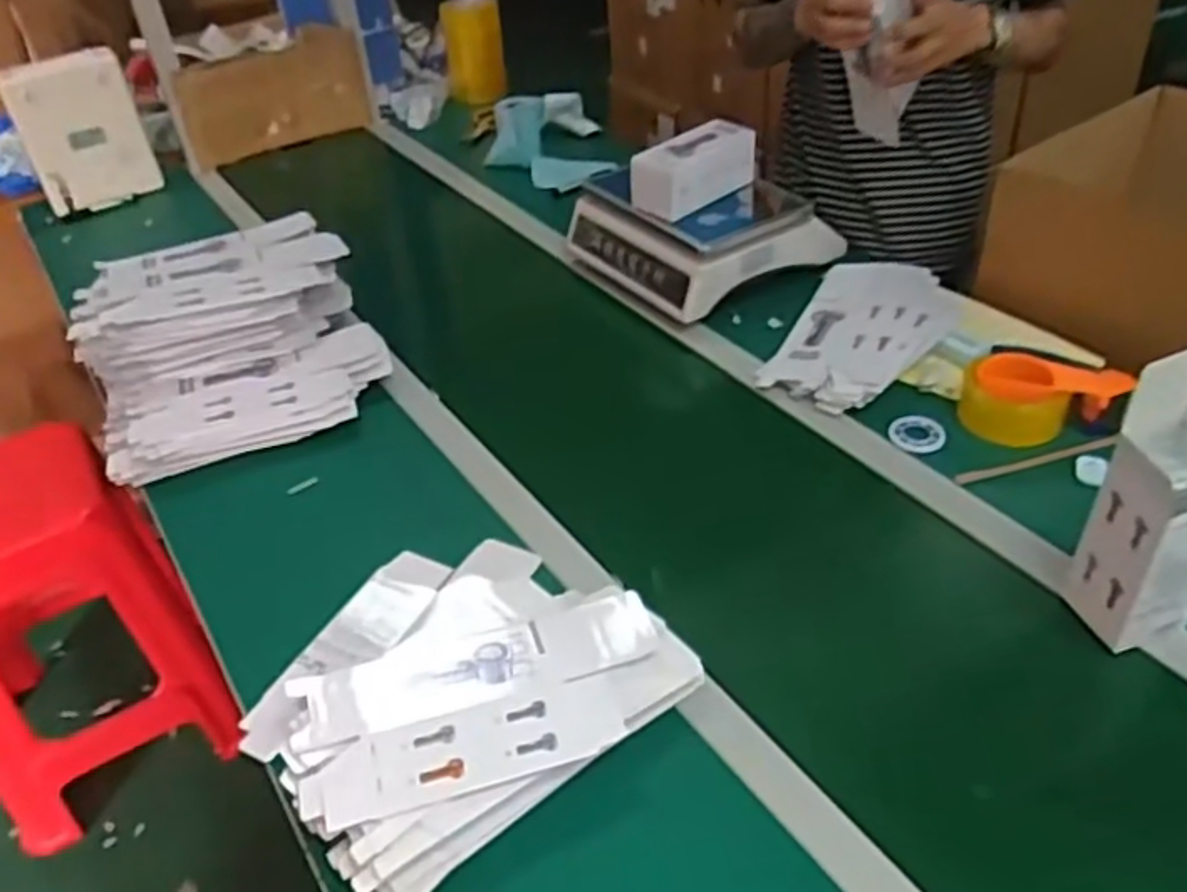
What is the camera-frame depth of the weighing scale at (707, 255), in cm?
131.8
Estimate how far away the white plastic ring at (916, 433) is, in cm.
102.5
